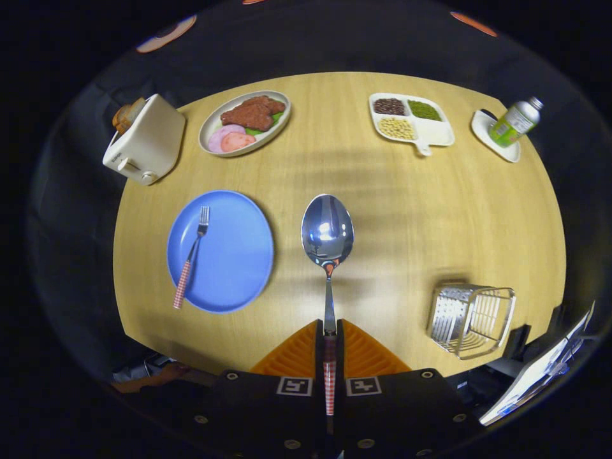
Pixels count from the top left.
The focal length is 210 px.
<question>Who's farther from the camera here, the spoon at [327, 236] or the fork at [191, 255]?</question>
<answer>the fork</answer>
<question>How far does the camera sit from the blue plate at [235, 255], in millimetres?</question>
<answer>311 millimetres</answer>
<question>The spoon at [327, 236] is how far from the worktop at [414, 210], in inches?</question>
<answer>7.2 inches</answer>
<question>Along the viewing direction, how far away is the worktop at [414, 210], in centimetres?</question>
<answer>27.7 centimetres</answer>
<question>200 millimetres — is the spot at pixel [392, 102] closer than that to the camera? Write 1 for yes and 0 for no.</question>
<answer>0</answer>
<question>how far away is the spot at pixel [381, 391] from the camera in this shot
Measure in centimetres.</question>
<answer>5.0 centimetres</answer>
